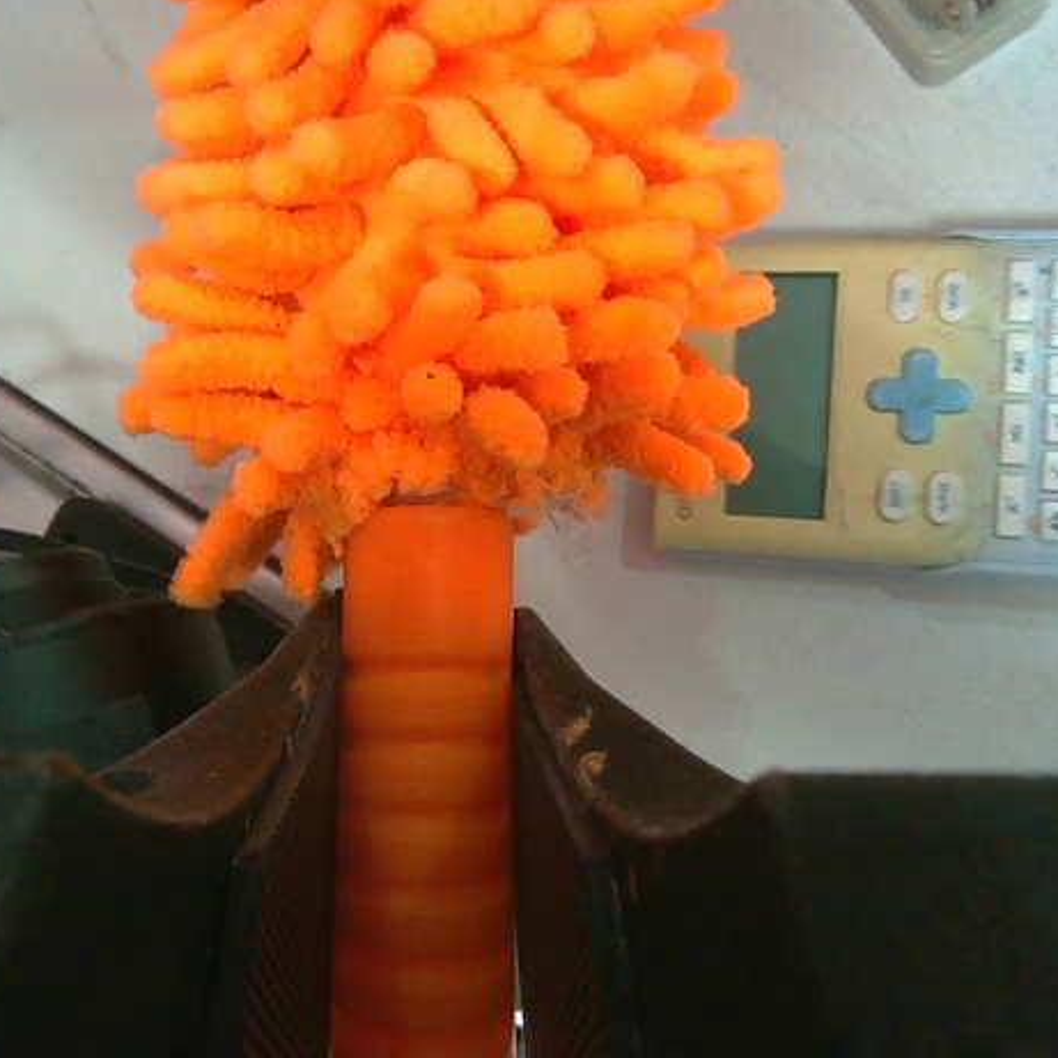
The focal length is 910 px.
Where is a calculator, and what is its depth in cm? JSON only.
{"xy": [962, 393], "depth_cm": 20.5}
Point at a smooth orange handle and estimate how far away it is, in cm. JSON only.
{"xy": [428, 903], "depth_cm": 10.8}
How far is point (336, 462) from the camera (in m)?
0.118
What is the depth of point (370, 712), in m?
0.114
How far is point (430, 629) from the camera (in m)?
0.115
